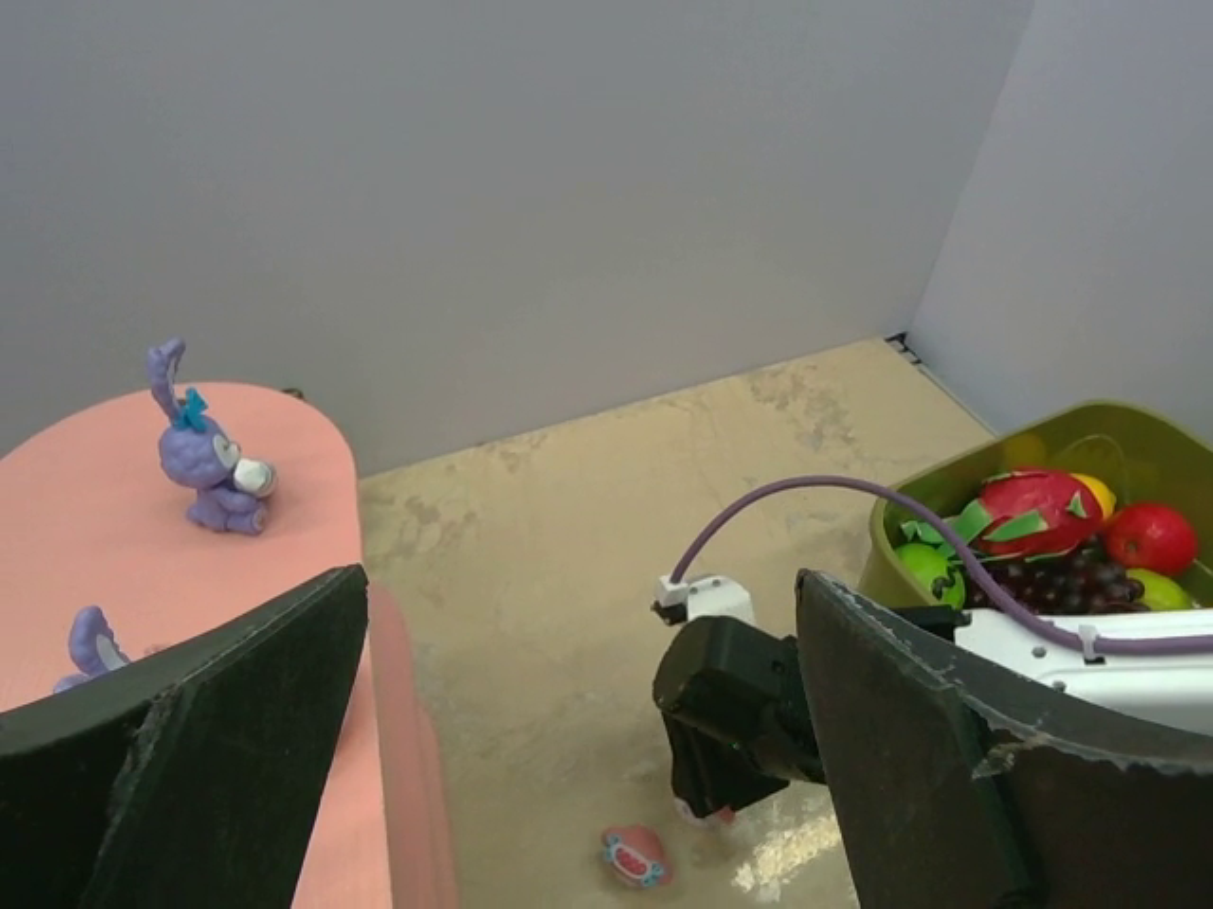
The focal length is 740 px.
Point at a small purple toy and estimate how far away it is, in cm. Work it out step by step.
Pixel: (199, 459)
Edges: (148, 376), (260, 533)
Apparent size = sqrt((260 - 148)**2 + (533 - 376)**2) = 193 px
Real size ~ 8.5 cm
Depth = focal length * real size / apparent size = 740 * 8.5 / 193 = 32.6 cm
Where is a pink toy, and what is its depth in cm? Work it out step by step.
Pixel: (633, 853)
Edges: (605, 859), (664, 854)
Apparent size = sqrt((664 - 605)**2 + (859 - 854)**2) = 59 px
Real size ~ 4.3 cm
Depth = focal length * real size / apparent size = 740 * 4.3 / 59 = 53.9 cm
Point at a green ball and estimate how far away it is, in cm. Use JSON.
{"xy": [941, 578], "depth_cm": 62.6}
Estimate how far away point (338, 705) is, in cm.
13.2
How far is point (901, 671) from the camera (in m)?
0.094
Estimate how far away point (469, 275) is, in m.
0.742
